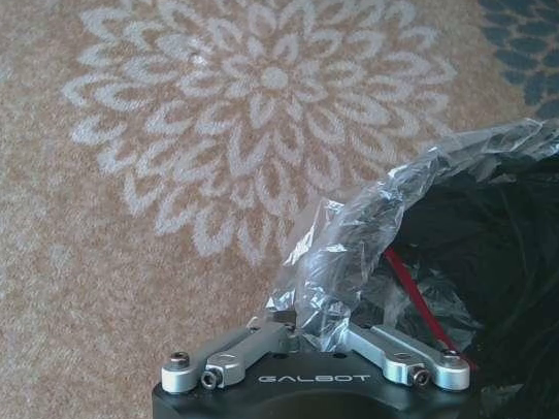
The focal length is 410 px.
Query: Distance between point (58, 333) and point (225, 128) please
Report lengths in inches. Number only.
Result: 10.1
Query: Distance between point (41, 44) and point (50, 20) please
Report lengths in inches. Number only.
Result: 1.3
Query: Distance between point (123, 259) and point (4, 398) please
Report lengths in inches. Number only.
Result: 5.9
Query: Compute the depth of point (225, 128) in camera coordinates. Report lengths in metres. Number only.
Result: 0.442
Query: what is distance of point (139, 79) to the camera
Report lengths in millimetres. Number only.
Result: 445
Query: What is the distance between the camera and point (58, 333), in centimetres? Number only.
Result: 35.9
